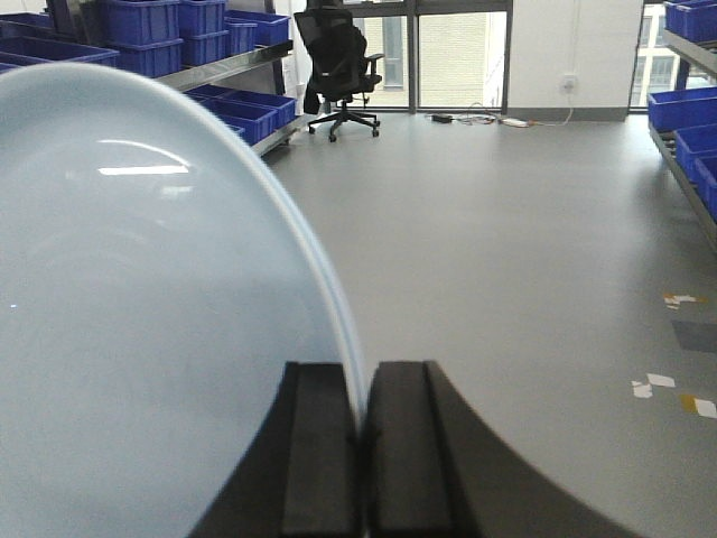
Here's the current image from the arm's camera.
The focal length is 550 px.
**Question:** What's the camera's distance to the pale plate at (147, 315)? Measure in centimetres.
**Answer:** 17.9

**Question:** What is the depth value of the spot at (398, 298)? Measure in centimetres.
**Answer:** 207.3

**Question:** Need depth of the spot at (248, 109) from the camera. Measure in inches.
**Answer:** 145.7

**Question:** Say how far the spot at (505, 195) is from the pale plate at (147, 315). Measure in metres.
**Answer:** 2.961

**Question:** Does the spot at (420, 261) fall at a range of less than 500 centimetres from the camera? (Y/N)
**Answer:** Y.

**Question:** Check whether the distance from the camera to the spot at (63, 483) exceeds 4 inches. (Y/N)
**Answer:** Y.

